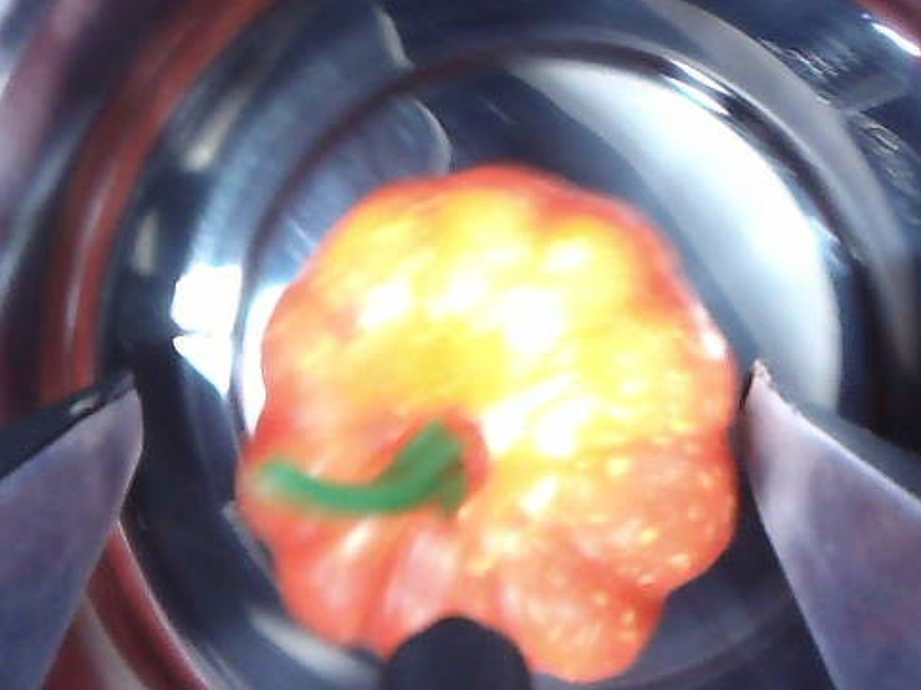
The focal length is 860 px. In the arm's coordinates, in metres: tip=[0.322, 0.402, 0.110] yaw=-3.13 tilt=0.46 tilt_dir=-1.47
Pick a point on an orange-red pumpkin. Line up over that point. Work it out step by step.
Orange-red pumpkin: pixel (495, 404)
Where the gripper would land: (442, 395)
Error right in the picture ≈ 0.008 m
Error up in the picture ≈ 0.001 m
Picture right, in the arm's axes = (cos(yaw), sin(yaw)) = (cos(-3.13), sin(-3.13)) = (-1.000, -0.012)
Picture up, in the arm's axes = (-sin(yaw), cos(yaw)) = (0.012, -1.000)
Move = error right · picture right + error up · picture up = 0.008 · (-1.000, -0.012) + 0.001 · (0.012, -1.000) = (-0.008, -0.001) m
Target = tip + move = (0.322, 0.402) + (-0.008, -0.001) = (0.314, 0.401) m
Distance to move = √((-0.008)² + (-0.001)²) = 0.008 m
Lined up to begin with (within 0.02 m)? 0.008 < 0.02, so yes
